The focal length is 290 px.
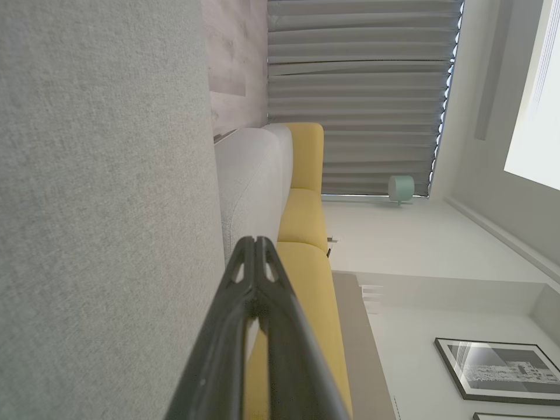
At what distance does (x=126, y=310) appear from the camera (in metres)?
0.162

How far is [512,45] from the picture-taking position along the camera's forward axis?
2.788 meters

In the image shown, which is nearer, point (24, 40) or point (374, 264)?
point (24, 40)

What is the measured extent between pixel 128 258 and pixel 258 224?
2.160 feet

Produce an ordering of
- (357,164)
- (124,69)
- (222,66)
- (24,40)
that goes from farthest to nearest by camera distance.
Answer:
1. (357,164)
2. (222,66)
3. (124,69)
4. (24,40)

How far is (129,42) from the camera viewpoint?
0.165 metres

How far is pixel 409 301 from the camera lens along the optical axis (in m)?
2.062

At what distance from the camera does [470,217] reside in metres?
3.062

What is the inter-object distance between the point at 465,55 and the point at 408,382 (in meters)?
3.257

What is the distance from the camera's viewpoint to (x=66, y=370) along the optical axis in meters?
0.118

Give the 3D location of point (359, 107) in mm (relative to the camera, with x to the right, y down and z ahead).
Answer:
(894, -1178, 3405)

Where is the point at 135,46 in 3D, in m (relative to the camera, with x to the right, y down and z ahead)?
(-0.090, -0.102, 0.171)

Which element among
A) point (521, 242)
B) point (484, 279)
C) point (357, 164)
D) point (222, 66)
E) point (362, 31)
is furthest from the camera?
point (357, 164)

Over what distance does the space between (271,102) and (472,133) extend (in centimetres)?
226.7

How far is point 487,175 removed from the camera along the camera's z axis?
9.971 feet

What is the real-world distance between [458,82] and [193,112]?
378.7 centimetres

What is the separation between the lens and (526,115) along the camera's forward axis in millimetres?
2624

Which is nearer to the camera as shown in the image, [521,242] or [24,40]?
[24,40]

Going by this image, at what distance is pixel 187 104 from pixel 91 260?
17.3 centimetres

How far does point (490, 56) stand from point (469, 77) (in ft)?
0.824

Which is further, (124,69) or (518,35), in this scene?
(518,35)

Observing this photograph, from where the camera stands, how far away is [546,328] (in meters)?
1.918

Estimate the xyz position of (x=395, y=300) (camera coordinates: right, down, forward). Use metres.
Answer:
(0.812, 0.638, 2.062)
